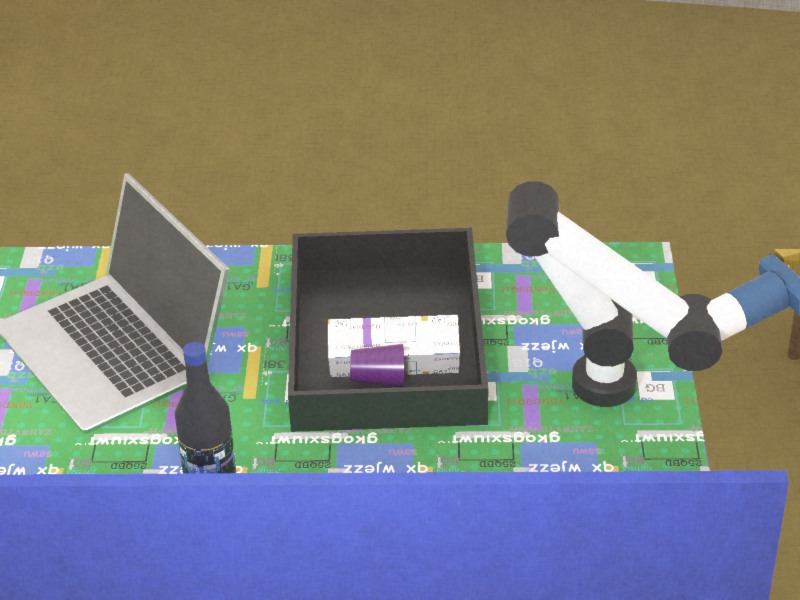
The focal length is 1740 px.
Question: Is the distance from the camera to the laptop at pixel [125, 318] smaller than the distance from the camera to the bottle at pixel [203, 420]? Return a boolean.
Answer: False

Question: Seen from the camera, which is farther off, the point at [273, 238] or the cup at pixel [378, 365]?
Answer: The point at [273, 238].

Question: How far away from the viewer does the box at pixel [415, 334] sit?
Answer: ~8.9 feet.

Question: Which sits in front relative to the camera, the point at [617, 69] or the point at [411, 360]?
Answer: The point at [411, 360].

